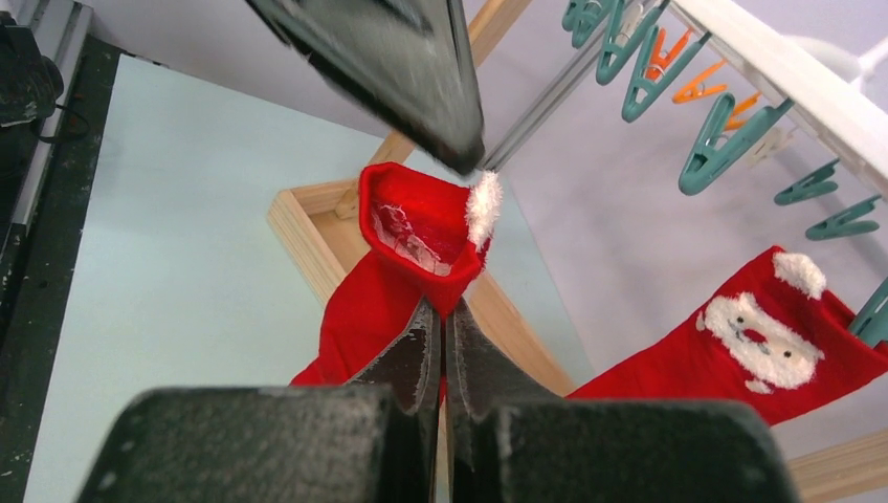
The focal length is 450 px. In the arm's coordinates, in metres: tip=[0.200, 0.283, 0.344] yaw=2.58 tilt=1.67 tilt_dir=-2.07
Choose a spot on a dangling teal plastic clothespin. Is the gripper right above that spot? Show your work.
Dangling teal plastic clothespin: pixel (615, 63)
Spot straight below the gripper: (442, 302)
Gap right in the picture ≈ 0.109 m
Gap up in the picture ≈ 0.229 m
Picture right, in the arm's axes = (cos(yaw), sin(yaw)) = (cos(2.58), sin(2.58)) = (-0.846, 0.533)
Picture up, in the arm's axes = (-sin(yaw), cos(yaw)) = (-0.533, -0.846)
Move = gap right * picture right + gap up * picture up = 0.109 * (-0.846, 0.533) + 0.229 * (-0.533, -0.846) = (-0.214, -0.136) m
Goal = tip + move = (0.200, 0.283) + (-0.214, -0.136) = (-0.014, 0.147) m
Length of the move = sqrt((-0.214)^2 + (-0.136)^2) = 0.254 m
Lined up (within 0.02 m)? 0.254 >= 0.02, so no
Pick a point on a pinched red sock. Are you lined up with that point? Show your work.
Pinched red sock: pixel (762, 350)
Spot straight below the gripper: (442, 302)
Gap right in the picture ≈ 0.200 m
Gap up in the picture ≈ 0.043 m, ignoring height (the point only appears below the landing spot because of the viewpoint)
Picture right, in the arm's axes = (cos(yaw), sin(yaw)) = (cos(2.58), sin(2.58)) = (-0.846, 0.533)
Picture up, in the arm's axes = (-sin(yaw), cos(yaw)) = (-0.533, -0.846)
Move = gap right * picture right + gap up * picture up = 0.200 * (-0.846, 0.533) + 0.043 * (-0.533, -0.846) = (-0.192, 0.070) m
Goal = tip + move = (0.200, 0.283) + (-0.192, 0.070) = (0.008, 0.353) m
Length of the move = sqrt((-0.192)^2 + 0.070^2) = 0.204 m
Lined up (within 0.02 m)? 0.204 >= 0.02, so no
